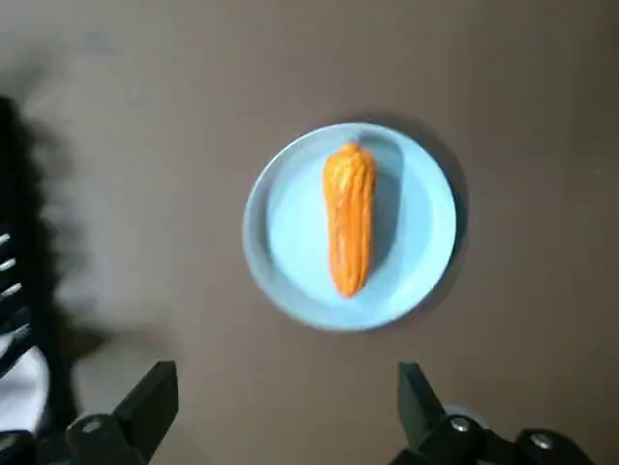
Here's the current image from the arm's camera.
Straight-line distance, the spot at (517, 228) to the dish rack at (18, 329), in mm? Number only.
462
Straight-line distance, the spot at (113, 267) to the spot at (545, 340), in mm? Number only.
435
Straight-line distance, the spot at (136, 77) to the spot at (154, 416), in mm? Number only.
281
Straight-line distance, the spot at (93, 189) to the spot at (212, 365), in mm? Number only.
203
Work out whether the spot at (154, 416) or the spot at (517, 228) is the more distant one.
spot at (517, 228)
